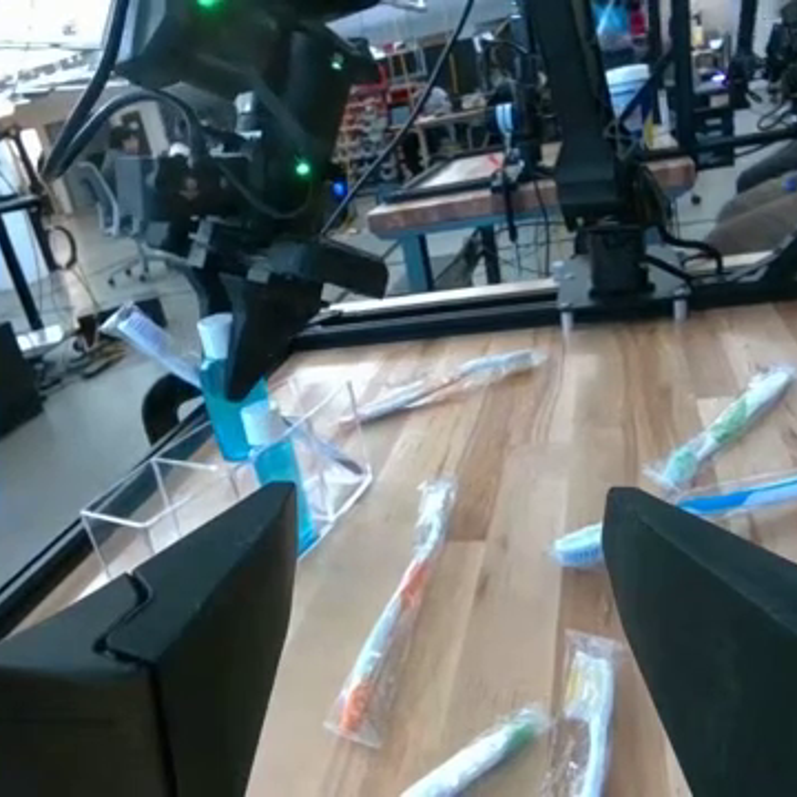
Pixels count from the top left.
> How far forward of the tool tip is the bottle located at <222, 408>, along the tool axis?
0.303 m.
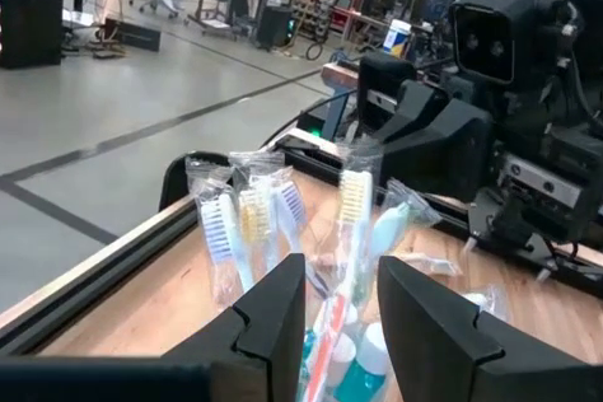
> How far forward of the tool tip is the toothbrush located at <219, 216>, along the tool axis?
0.086 m.
